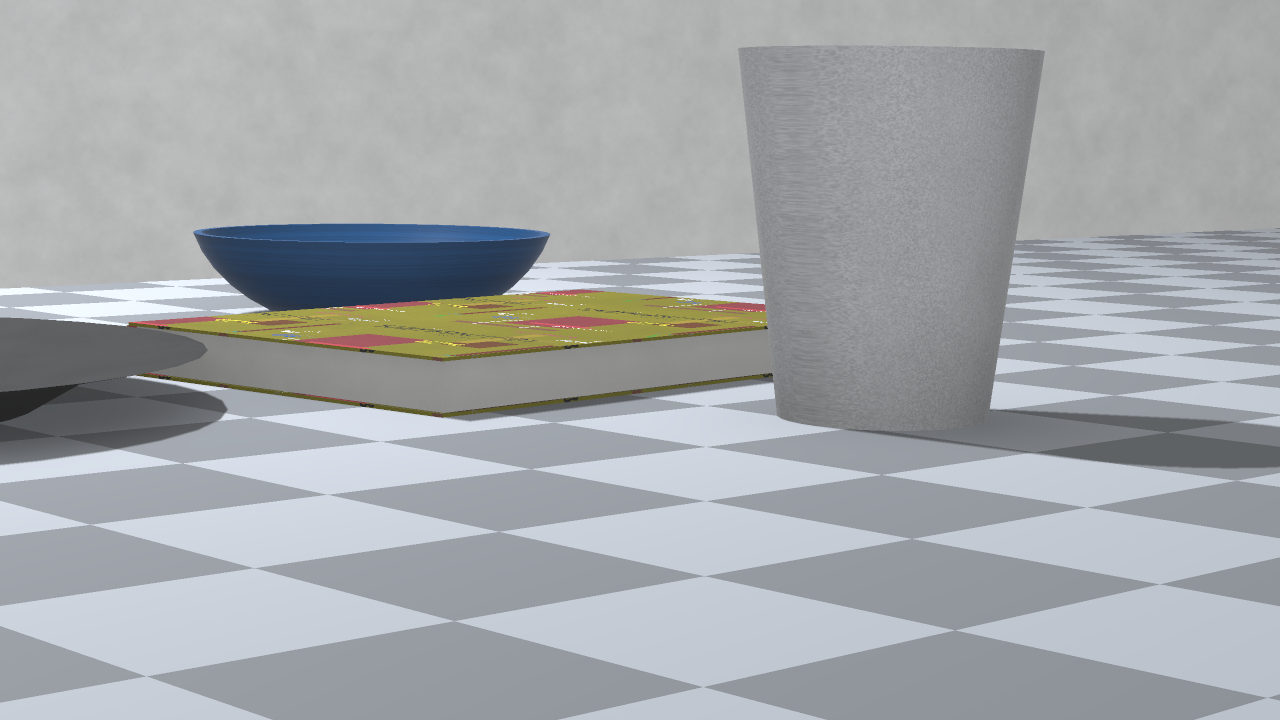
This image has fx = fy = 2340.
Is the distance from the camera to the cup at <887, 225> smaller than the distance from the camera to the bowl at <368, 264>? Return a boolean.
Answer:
true
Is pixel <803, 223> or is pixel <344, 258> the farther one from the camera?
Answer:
pixel <344, 258>
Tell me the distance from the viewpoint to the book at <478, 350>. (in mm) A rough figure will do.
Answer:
646 millimetres
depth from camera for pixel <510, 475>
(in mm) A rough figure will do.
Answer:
531 millimetres
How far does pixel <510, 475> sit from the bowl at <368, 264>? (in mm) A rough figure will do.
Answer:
333 millimetres
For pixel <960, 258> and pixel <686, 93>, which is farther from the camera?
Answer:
pixel <686, 93>
